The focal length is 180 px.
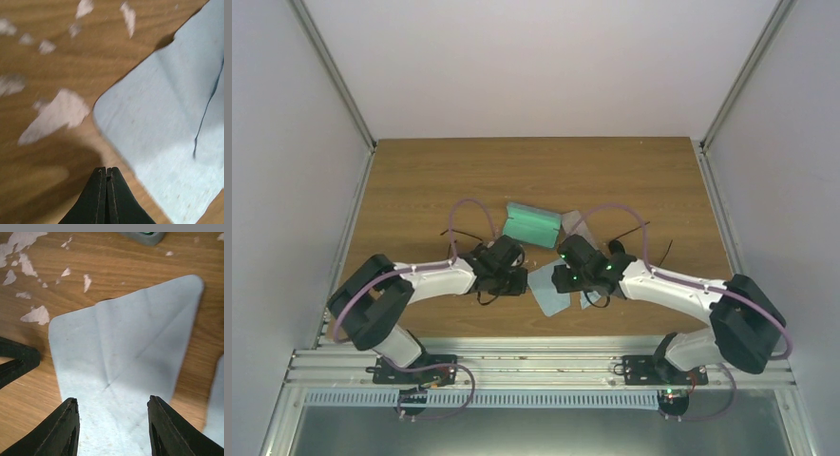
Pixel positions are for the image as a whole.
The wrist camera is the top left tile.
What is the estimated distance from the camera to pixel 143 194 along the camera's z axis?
4.65 inches

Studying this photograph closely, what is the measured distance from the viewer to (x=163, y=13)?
4.02 inches

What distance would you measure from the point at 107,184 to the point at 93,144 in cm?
2.4

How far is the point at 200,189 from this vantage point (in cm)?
14.4

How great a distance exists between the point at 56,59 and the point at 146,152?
0.074 m

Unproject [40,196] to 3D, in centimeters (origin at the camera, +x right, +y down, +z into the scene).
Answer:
(-3.5, 4.1, 8.7)

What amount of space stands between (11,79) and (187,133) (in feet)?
0.364

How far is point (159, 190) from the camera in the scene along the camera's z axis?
0.405 feet

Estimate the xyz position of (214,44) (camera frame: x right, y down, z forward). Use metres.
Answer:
(0.069, -0.046, 0.125)

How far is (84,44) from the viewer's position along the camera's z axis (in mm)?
85

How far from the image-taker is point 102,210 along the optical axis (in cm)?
6.0

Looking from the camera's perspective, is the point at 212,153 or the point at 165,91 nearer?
the point at 165,91

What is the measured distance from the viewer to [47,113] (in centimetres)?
8.2

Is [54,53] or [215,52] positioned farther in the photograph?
[215,52]

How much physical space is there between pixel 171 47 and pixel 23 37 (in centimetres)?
8.0

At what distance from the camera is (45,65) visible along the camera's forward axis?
78 mm

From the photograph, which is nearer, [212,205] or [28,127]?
[28,127]

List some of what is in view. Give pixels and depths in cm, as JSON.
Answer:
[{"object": "light-blue cloth", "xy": [177, 130], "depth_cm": 12.2}]
